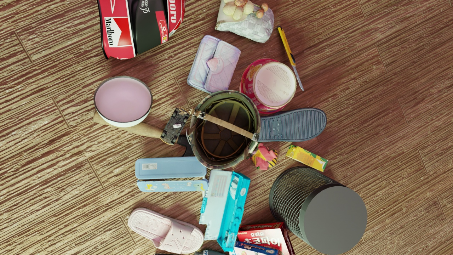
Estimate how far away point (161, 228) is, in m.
0.940
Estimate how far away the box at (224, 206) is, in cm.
98.2
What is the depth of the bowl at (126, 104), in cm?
90.7
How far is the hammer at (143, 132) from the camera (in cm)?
95.8
